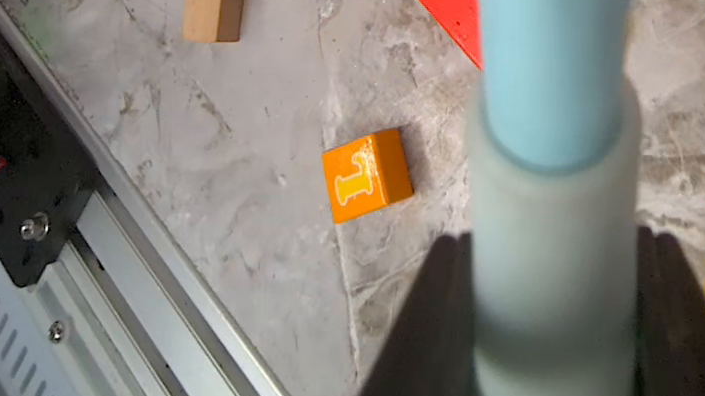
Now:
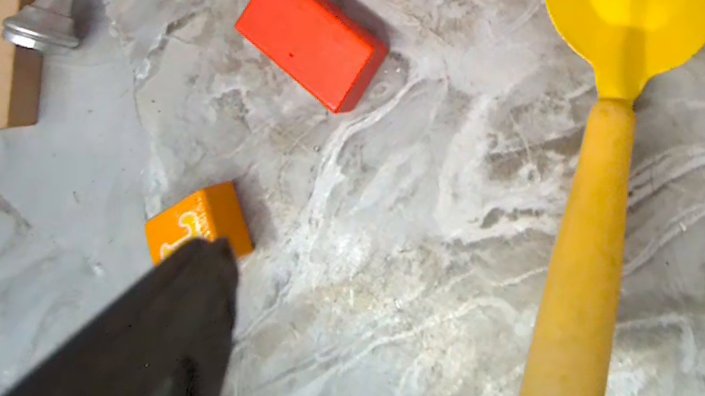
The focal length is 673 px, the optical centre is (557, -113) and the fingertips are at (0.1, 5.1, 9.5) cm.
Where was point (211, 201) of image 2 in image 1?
[379, 145]
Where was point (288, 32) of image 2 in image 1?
out of view
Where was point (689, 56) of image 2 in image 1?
out of view
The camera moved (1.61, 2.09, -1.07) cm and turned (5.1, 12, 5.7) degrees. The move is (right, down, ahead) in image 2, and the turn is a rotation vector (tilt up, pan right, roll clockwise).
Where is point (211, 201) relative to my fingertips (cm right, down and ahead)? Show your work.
In image 1: (379, 145)
Lens distortion: small
Without the rotation = (379, 145) rotated by (-5.1, -12, -5.7) degrees = (240, 267)
Parallax in y = 267 - 201 = 66 px
Pixels from centre = 267 - (-113) = 380 px
Depth = (focal length × move down - pixels from centre × move ahead) / parallax = (673 × 2.09 - 380 × (-1.07)) / 66 = (1406.57 - (-406.6)) / 66 = 1813.17 / 66 = 27.5 cm
Right of the camera ≈ -14.1 cm
Down from the camera ≈ 12.0 cm
Offset = (right, down, depth) - fingertips = (-14.1, 12.0, 27.5) - (0.1, 5.1, 9.5) = (-14.2, 6.9, 18.0) cm
If I closed now, would that point be between the fingertips? no
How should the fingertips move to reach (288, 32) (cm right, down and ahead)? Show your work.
In image 1: out of view, so can't triangulate
Depth by eye ≈ 27.7 cm
Right of the camera ≈ -11.1 cm
Down from the camera ≈ 5.6 cm
Offset = (right, down, depth) - fingertips = (-11.1, 5.6, 27.7) - (0.1, 5.1, 9.5) = (-11.2, 0.5, 18.2) cm
If I closed now, would that point be between the fingertips? no
